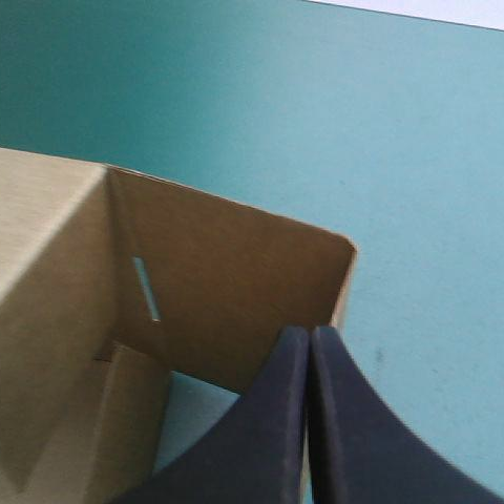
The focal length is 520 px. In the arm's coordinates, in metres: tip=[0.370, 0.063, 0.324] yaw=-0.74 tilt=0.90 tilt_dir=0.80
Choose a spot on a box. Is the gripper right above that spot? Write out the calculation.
Box: pixel (95, 256)
Spot straight below the gripper: (287, 473)
Gap right in the picture ≈ -0.087 m
Gap up in the picture ≈ 0.067 m
Picture right, in the arm's axes = (cos(yaw), sin(yaw)) = (cos(-0.74), sin(-0.74)) = (0.738, -0.674)
Picture up, in the arm's axes = (-sin(yaw), cos(yaw)) = (0.674, 0.738)
Move = gap right * picture right + gap up * picture up = -0.087 * (0.738, -0.674) + 0.067 * (0.674, 0.738) = (-0.019, 0.108) m
New position = tip + move = (0.370, 0.063) + (-0.019, 0.108) = (0.351, 0.171) m
Distance to move = sqrt((-0.019)^2 + 0.108^2) = 0.110 m
Lined up (within 0.02 m)? 0.110 >= 0.02, so no
